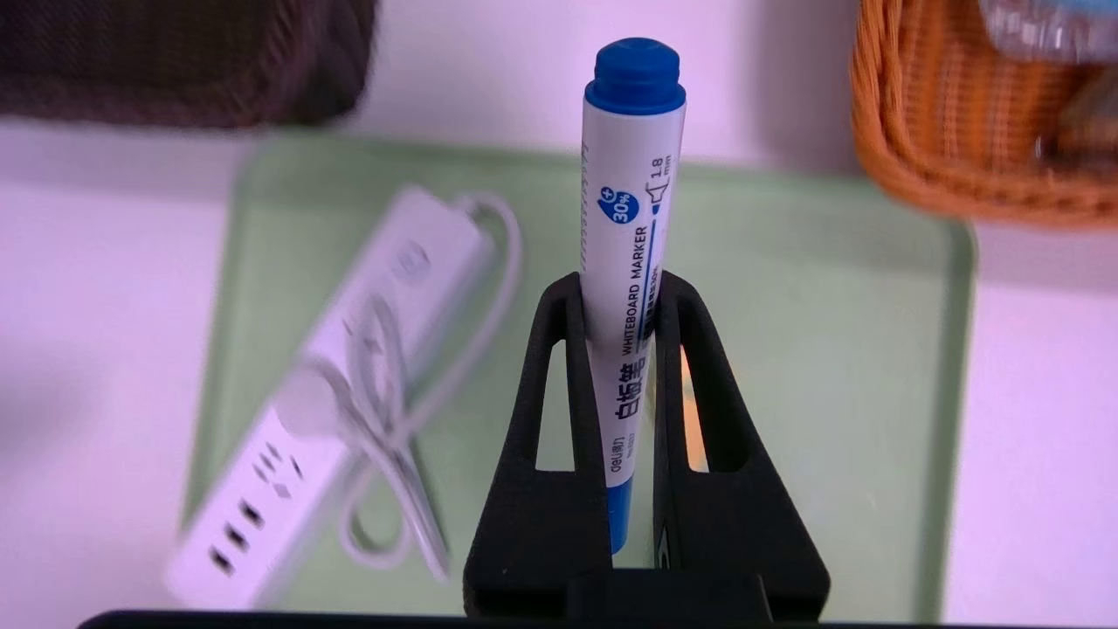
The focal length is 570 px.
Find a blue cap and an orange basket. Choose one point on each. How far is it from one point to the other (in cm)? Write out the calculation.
Blue cap: pixel (634, 88), depth ≈ 8.1 cm
Orange basket: pixel (956, 106), depth ≈ 26.6 cm
Offset across the image ≈ 18.8 cm
Depth offset = 26.6 − 8.1 = 18.5 cm
Total distance = √(offset across the image² + depth offset²) = √(18.8² + 18.5²) = 26.4 cm
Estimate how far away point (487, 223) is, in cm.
30.6
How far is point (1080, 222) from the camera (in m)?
0.190
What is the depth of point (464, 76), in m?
0.315
